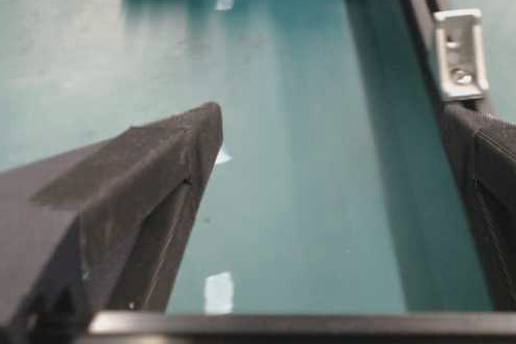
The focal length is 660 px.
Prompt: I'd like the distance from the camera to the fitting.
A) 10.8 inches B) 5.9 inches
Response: A) 10.8 inches

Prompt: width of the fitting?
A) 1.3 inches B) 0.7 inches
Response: B) 0.7 inches

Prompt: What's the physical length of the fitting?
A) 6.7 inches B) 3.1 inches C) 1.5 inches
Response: C) 1.5 inches

